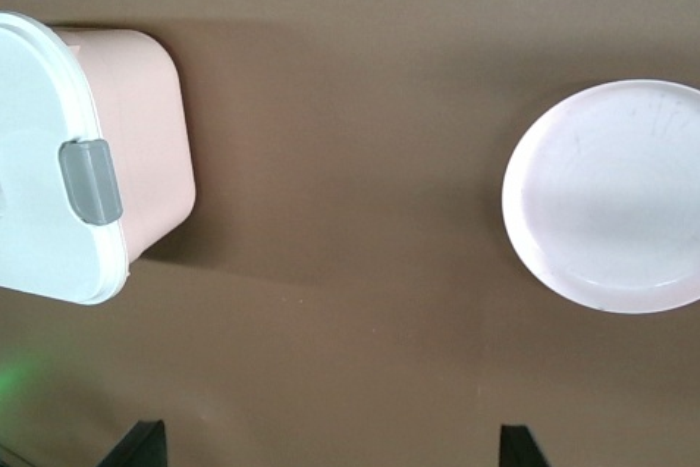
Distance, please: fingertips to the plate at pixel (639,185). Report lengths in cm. About 34.8 cm.
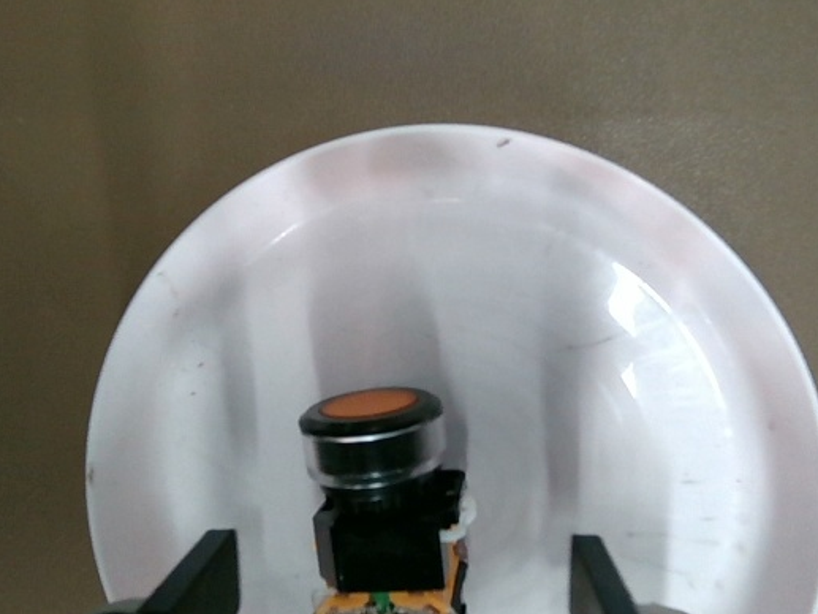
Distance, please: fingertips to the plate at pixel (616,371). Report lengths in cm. About 7.3 cm.
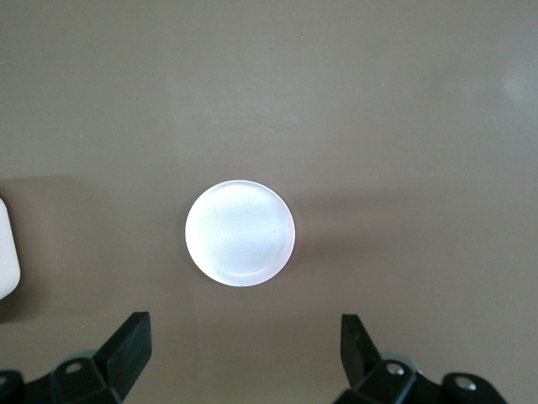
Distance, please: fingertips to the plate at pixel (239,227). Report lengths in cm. About 40.2 cm.
